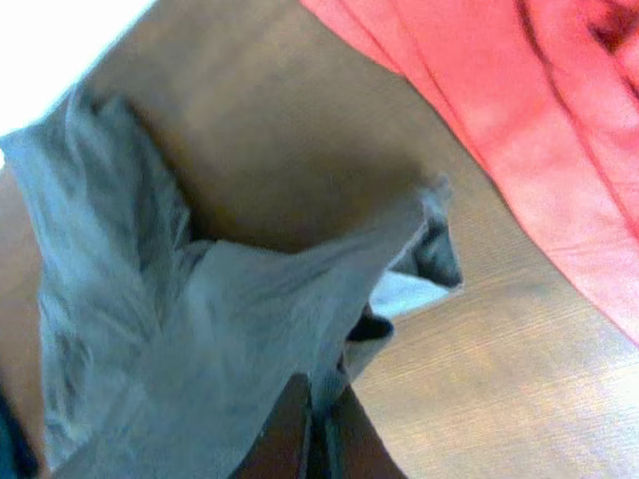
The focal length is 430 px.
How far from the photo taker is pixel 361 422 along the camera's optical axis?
69 mm

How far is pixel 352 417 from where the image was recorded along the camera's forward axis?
71 millimetres

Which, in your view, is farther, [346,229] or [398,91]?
[346,229]

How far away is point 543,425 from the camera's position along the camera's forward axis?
1.081 feet

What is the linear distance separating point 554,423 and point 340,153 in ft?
0.896

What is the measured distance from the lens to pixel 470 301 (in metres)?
0.343

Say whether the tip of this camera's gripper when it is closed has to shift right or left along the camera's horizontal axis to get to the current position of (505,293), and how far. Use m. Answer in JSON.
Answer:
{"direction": "right", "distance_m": 0.143}

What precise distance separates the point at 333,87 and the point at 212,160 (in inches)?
5.68

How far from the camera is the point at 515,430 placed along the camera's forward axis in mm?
338

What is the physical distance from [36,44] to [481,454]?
0.567 meters

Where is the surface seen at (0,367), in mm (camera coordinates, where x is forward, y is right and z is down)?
(626, -468, 189)

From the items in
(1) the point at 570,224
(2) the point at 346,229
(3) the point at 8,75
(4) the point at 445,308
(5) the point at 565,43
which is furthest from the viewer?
(3) the point at 8,75

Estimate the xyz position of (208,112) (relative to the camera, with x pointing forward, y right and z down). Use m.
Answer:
(0.432, -0.111, -0.128)

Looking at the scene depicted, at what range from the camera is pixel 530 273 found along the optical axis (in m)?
0.323

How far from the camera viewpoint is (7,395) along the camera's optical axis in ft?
2.055

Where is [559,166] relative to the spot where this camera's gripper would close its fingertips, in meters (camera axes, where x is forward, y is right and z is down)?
(0.198, 0.164, -0.084)

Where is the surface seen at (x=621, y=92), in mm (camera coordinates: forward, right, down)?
(266, 187, -91)

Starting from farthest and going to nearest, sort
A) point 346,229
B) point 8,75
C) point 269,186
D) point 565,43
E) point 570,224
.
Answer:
point 8,75
point 269,186
point 346,229
point 570,224
point 565,43

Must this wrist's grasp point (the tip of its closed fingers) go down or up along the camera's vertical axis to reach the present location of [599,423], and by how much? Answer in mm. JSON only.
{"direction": "down", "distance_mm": 100}

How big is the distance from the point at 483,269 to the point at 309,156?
17.7 cm

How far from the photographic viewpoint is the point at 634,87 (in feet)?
0.868

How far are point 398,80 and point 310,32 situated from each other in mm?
93

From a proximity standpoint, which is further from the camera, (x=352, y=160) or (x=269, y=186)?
(x=269, y=186)

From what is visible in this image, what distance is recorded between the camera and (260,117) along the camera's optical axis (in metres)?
0.408

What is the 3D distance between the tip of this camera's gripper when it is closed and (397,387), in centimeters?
30.3

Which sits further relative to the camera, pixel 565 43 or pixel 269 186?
pixel 269 186

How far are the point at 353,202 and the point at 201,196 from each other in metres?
0.166
